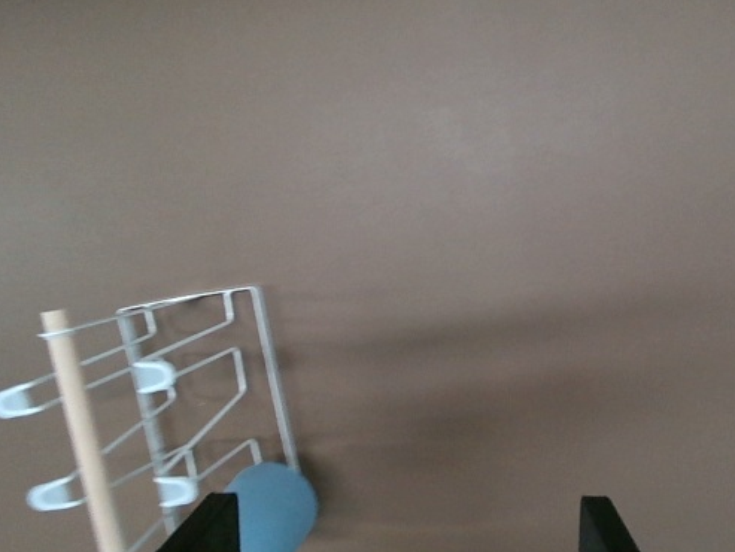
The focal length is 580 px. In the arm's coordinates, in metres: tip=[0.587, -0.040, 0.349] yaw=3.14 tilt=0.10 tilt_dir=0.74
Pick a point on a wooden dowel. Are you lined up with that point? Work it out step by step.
Wooden dowel: at (85, 428)
Spot straight below the gripper: (466, 296)
Error right in the image ≈ -0.236 m
Error up in the image ≈ -0.052 m
Image right, in the arm's axes = (cos(yaw), sin(yaw)) = (cos(3.14), sin(3.14)) = (-1.000, 0.002)
Image up, in the arm's axes = (-sin(yaw), cos(yaw)) = (-0.002, -1.000)
Move = error right × image right + error up × image up = -0.236 × (-1.000, 0.002) + (-0.052) × (-0.002, -1.000) = (0.236, 0.052) m
New position = tip + move = (0.587, -0.040) + (0.236, 0.052) = (0.823, 0.012) m
Length of the move = √(0.236² + 0.052²) = 0.242 m
Lined up (within 0.02 m)? 0.242 ≥ 0.02, so no
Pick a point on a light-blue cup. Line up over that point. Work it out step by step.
Light-blue cup: at (266, 534)
Spot straight below the gripper: (466, 296)
Error right in the image ≈ -0.152 m
Error up in the image ≈ -0.163 m
Image right, in the arm's axes = (cos(yaw), sin(yaw)) = (cos(3.14), sin(3.14)) = (-1.000, 0.002)
Image up, in the arm's axes = (-sin(yaw), cos(yaw)) = (-0.002, -1.000)
Move = error right × image right + error up × image up = -0.152 × (-1.000, 0.002) + (-0.163) × (-0.002, -1.000) = (0.152, 0.163) m
New position = tip + move = (0.587, -0.040) + (0.152, 0.163) = (0.739, 0.123) m
Length of the move = √(0.152² + 0.163²) = 0.223 m
Lined up before moving (within 0.02 m)? 0.223 ≥ 0.02, so no
